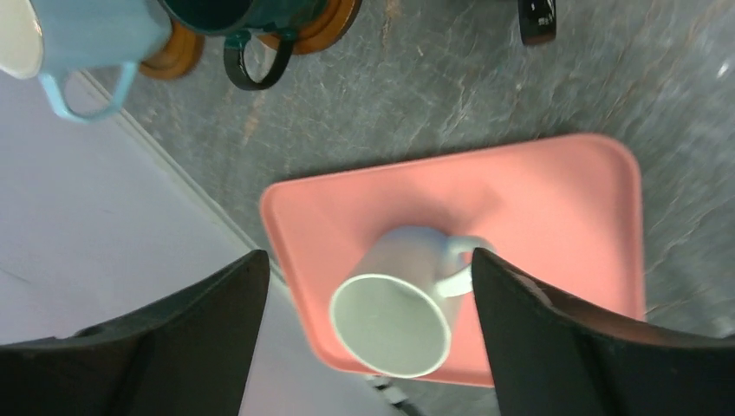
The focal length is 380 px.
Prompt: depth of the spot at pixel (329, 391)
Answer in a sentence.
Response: The spot at pixel (329, 391) sits about 17.6 in away.

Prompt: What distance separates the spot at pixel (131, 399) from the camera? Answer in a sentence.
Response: Its depth is about 2.5 in.

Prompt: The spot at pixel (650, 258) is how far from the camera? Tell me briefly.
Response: Somewhere near 10.2 in.

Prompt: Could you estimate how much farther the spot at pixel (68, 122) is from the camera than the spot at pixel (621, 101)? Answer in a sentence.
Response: It's 7.3 in deeper.

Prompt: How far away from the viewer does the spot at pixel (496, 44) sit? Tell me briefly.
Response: Around 9.6 in.

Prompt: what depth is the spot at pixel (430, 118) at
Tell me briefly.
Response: About 11.0 in.

